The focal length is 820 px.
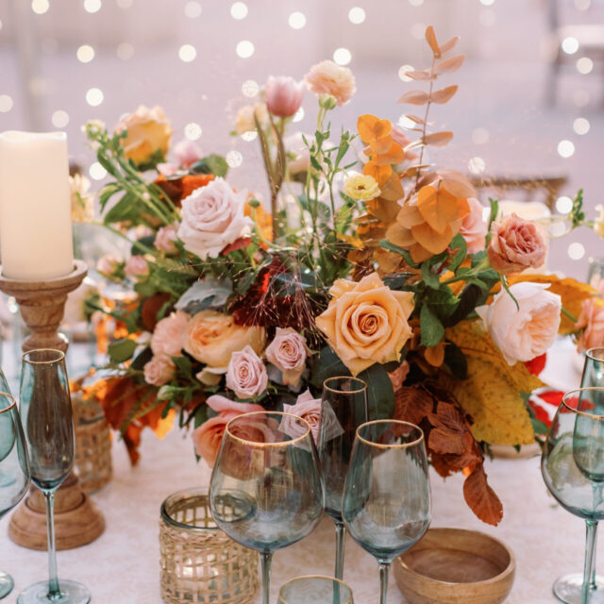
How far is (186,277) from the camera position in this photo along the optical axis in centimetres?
110

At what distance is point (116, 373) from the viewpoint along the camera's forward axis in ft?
3.85

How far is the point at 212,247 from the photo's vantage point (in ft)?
3.30

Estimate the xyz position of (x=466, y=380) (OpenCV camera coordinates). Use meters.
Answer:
(0.20, 0.10, 1.01)

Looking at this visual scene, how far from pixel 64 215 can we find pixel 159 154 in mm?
258

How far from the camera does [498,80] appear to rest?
20.9 ft

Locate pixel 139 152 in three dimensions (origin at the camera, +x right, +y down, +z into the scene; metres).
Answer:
(-0.25, -0.23, 1.24)

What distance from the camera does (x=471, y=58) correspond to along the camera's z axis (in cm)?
621

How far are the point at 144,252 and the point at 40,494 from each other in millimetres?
378

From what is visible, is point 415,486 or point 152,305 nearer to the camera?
point 415,486

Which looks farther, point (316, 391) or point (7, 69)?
point (7, 69)

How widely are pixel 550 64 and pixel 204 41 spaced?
3161mm

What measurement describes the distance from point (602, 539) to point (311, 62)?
13.8 feet

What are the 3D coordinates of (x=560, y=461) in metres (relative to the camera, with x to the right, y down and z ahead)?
(0.27, 0.17, 0.85)

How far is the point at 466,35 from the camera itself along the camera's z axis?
5.88 meters

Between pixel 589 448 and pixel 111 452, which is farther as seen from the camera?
pixel 111 452

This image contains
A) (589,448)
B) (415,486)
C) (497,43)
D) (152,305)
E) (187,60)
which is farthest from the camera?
(497,43)

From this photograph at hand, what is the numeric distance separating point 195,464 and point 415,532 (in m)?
0.55

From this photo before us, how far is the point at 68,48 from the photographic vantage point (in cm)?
430

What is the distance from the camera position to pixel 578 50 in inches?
225

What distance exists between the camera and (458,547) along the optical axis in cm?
94

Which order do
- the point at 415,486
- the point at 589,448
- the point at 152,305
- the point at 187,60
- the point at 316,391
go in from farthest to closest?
the point at 187,60 > the point at 152,305 > the point at 316,391 > the point at 589,448 > the point at 415,486

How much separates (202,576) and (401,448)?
0.32 m
